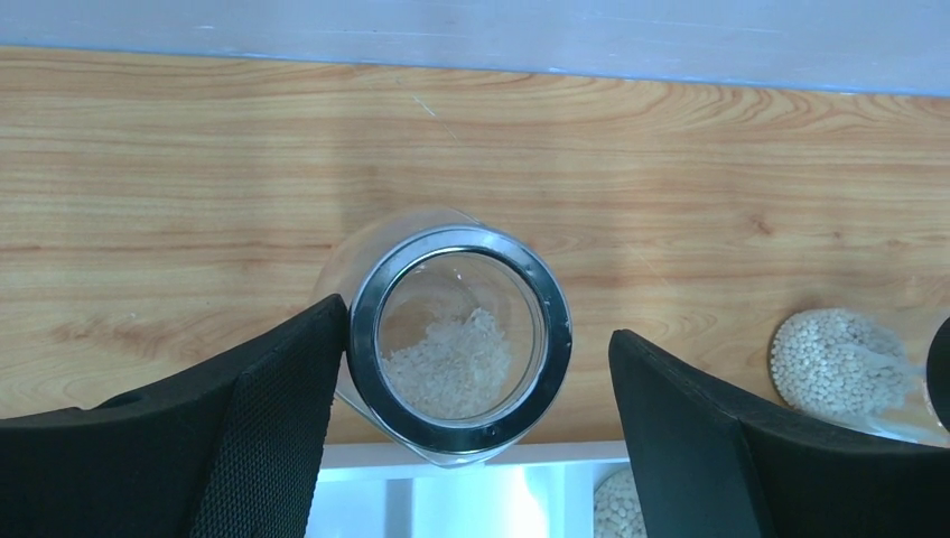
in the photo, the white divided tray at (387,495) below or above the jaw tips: below
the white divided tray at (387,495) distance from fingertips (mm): 127
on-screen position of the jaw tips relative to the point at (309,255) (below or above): below
